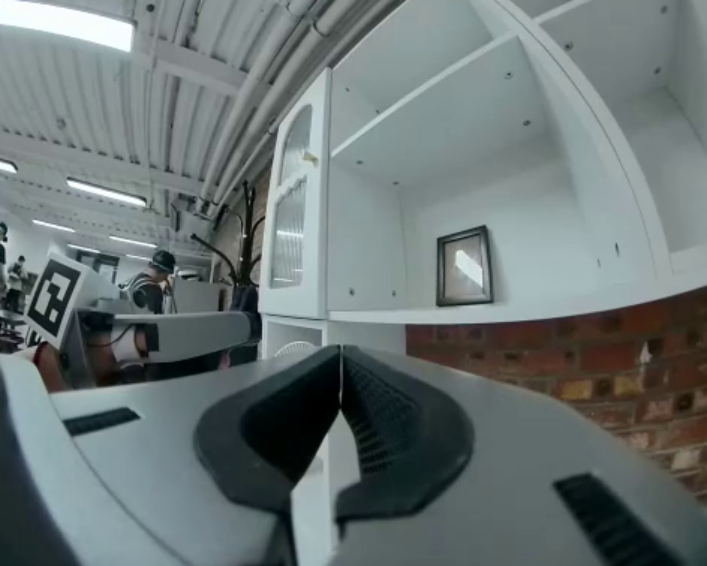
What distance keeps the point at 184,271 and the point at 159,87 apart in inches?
80.94

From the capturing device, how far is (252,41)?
879mm

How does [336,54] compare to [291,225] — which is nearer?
[291,225]

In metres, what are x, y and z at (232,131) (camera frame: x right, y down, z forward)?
(-0.921, -1.117, 1.326)

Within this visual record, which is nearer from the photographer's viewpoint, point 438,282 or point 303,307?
point 303,307

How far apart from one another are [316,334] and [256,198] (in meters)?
1.684

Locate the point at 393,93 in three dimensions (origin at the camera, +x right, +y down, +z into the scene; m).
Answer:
(0.125, -0.550, 0.517)

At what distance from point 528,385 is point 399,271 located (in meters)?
0.374

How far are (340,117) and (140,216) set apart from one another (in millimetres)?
4494

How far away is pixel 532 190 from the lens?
13.37 inches

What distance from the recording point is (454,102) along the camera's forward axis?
0.264 meters

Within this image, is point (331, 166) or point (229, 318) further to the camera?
point (331, 166)

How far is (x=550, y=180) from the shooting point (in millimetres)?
312

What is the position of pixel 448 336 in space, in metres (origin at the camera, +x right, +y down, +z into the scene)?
(0.229, 0.133, 0.535)

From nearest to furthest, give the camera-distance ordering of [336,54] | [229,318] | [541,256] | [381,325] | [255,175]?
[229,318], [541,256], [381,325], [336,54], [255,175]

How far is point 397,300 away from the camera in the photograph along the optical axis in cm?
51.7

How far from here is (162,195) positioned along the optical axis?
103.01 inches

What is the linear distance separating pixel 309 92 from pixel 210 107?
1.746 meters

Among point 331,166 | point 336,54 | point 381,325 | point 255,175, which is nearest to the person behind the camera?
point 331,166

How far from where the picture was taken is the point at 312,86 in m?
0.488

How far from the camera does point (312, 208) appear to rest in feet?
1.348

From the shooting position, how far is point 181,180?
7.659ft

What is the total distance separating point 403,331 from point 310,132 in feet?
1.713
